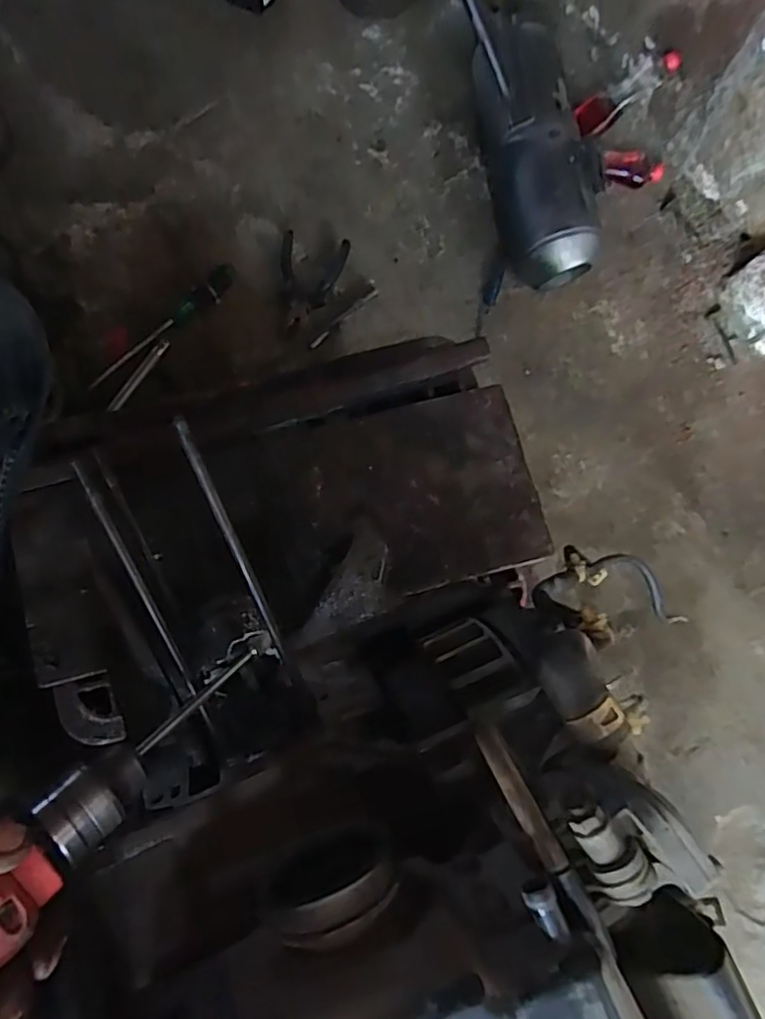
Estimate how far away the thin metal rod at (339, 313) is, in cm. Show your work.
Edges: (308, 345), (375, 286)
Physical size across the line of sight ≈ 12.1 cm
Size in pixels = √((375 − 308)² + (345 − 286)²) = 89 px
Focal length ≈ 630 px
Distance = focal length × physical size ÷ size in pixels = 630 × 12.1 ÷ 89 = 85.7 cm
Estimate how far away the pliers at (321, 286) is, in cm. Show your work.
Edges: (290, 228), (290, 330)
Physical size across the line of sight ≈ 13.9 cm
Size in pixels = 330 − 228 = 102 px
Distance = focal length × physical size ÷ size in pixels = 630 × 13.9 ÷ 102 = 85.9 cm
